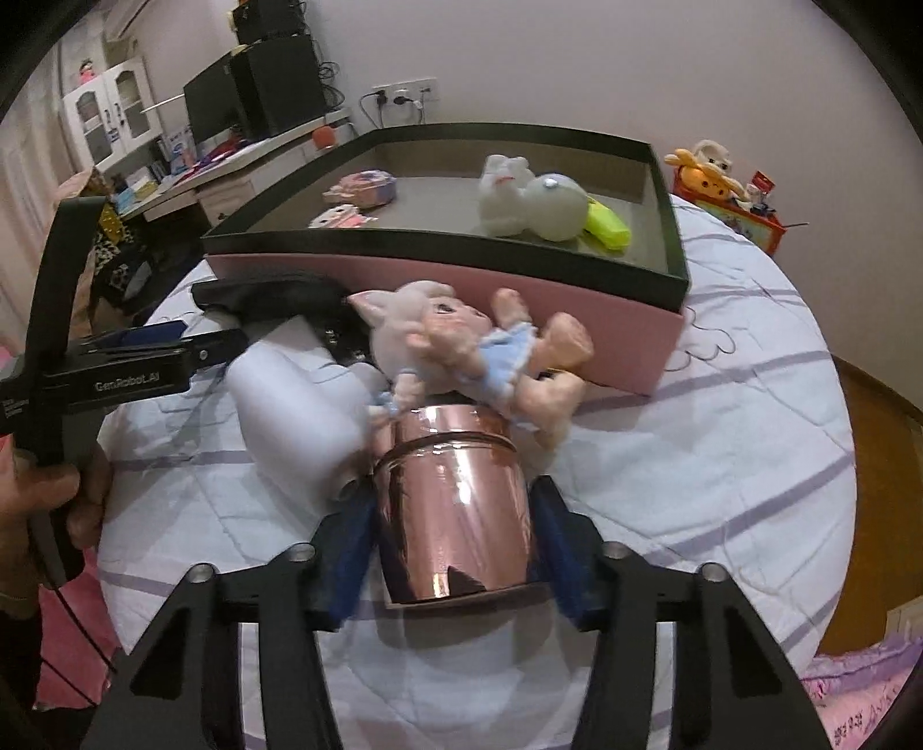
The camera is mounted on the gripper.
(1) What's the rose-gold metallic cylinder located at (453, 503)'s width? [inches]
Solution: 1.6 in wide.
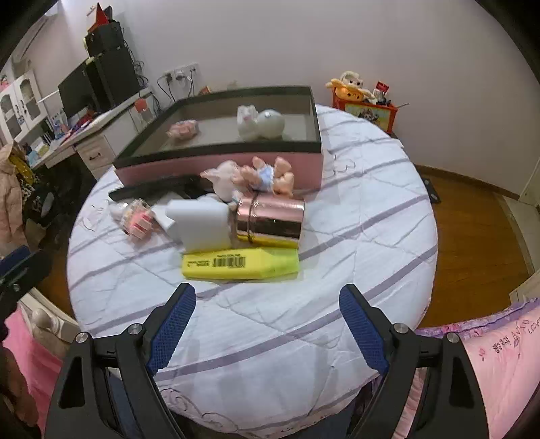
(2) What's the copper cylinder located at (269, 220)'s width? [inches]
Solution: 2.0 in wide.
